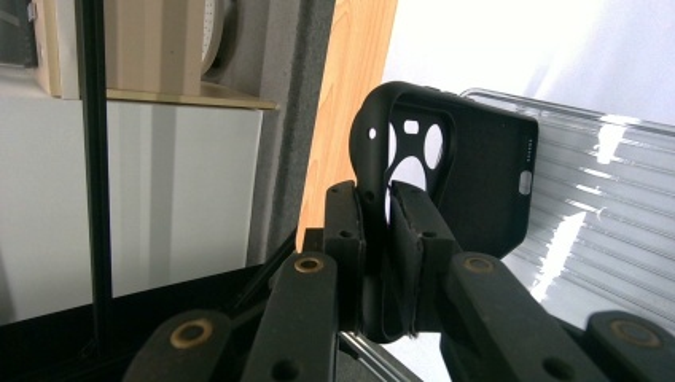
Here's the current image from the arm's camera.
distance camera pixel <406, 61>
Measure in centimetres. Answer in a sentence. Seen from the camera, pixel <406, 61> lies at a depth of 27.4 centimetres.
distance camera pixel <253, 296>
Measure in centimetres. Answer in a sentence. Seen from the camera, pixel <253, 296> lies at a depth of 131.0 centimetres.
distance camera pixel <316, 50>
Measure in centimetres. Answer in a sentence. Seen from the camera, pixel <316, 50> lies at a depth of 126.8 centimetres.
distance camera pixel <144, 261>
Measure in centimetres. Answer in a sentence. Seen from the camera, pixel <144, 261> lies at a depth of 127.6 centimetres.
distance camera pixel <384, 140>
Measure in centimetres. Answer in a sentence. Seen from the camera, pixel <384, 140> lies at a depth of 9.1 centimetres.
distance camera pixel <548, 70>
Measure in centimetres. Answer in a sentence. Seen from the camera, pixel <548, 70> lies at a depth of 20.6 centimetres.
